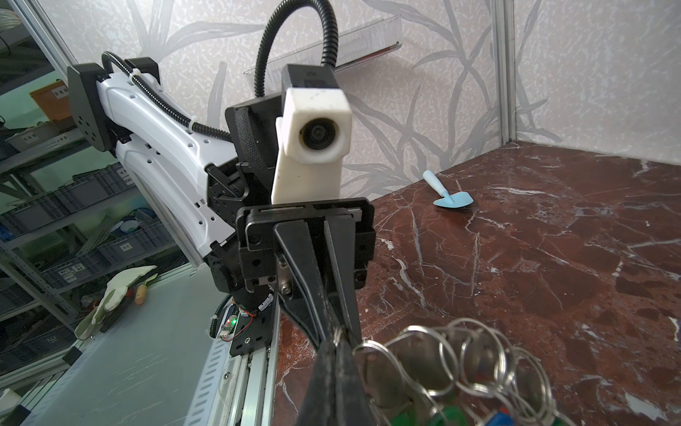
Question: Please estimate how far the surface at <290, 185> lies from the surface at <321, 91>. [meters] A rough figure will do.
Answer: 0.06

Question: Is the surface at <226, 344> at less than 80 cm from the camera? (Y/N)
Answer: Y

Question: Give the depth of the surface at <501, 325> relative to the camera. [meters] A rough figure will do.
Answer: 0.28

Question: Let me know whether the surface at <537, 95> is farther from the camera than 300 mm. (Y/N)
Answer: Y

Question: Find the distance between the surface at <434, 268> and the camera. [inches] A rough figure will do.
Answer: 16

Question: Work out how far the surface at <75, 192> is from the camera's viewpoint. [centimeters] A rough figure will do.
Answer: 168

